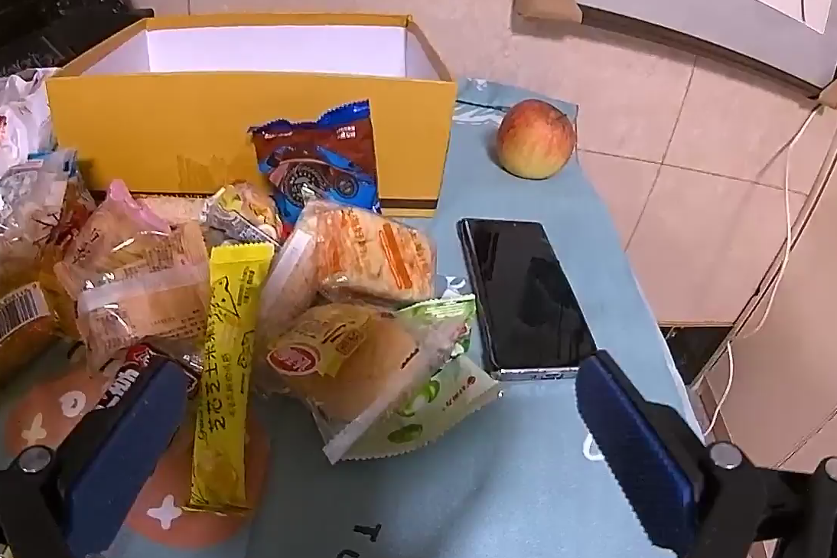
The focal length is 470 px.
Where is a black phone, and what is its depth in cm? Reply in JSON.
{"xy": [522, 298], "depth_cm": 31.0}
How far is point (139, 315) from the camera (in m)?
0.205
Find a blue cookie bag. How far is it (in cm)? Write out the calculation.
Position in the image: (320, 159)
Edges: (265, 177), (375, 154)
Size in the image = sqrt((375 - 265)**2 + (177 - 154)**2) = 112 px
True size ~ 7.5 cm
Distance from the camera = focal length * true size / size in the image = 470 * 7.5 / 112 = 31.5 cm
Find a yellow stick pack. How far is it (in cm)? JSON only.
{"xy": [224, 374], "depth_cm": 20.2}
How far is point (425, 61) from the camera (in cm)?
42.1
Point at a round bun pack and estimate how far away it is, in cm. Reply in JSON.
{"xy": [358, 351], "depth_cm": 19.5}
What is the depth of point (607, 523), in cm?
18.6
